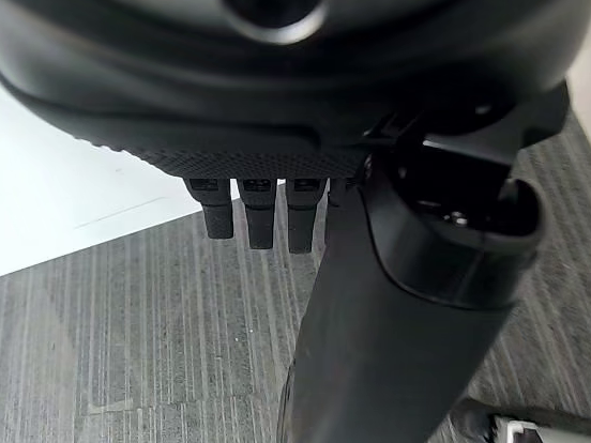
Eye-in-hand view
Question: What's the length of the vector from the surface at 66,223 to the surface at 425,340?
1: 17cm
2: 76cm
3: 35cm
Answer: 2

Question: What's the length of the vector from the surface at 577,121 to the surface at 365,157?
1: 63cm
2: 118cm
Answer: 1

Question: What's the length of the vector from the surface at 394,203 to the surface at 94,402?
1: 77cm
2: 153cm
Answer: 1

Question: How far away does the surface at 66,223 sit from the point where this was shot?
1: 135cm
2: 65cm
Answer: 2

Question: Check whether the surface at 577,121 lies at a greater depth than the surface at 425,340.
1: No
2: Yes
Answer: 2

